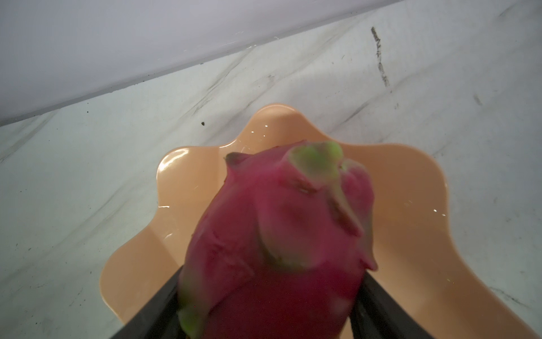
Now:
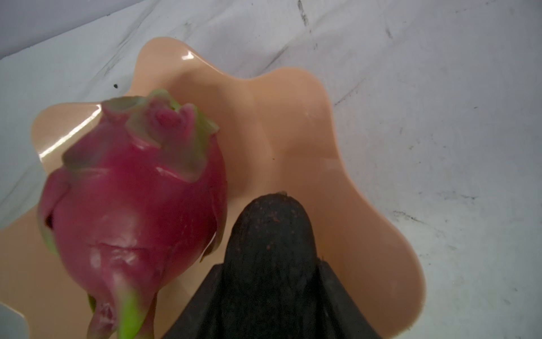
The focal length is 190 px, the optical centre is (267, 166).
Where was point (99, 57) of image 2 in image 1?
[190, 97]
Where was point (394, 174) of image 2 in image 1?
[488, 245]
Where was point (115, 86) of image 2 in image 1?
[202, 123]
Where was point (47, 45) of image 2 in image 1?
[148, 84]
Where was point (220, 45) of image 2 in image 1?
[300, 97]
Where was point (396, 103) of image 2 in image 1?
[488, 171]
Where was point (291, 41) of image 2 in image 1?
[371, 100]
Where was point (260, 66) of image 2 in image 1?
[340, 119]
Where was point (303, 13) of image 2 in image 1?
[384, 75]
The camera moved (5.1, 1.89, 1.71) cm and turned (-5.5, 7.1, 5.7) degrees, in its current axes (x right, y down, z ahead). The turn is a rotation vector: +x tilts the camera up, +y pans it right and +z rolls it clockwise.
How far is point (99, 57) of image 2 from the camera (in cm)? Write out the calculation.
Same point in image 1: (190, 97)
Lens distortion: small, but non-square pixels can throw off triangulation
Depth by eye ≈ 22.5 cm
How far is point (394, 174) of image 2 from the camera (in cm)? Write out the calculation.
Same point in image 1: (488, 245)
Lens distortion: small
With the camera's turn undone = (488, 245) rotated by (5.5, -7.1, -5.7) degrees = (439, 199)
Parallax in x = 439 − 394 = 45 px
Pixels from centre = 439 − 267 = 172 px
Depth = (focal length × move right − pixels from centre × move ahead) ÷ parallax = (190 × 5.1 − 172 × 1.71) ÷ 45 = (969 − 294.12) ÷ 45 = 674.88 ÷ 45 = 15.0 cm
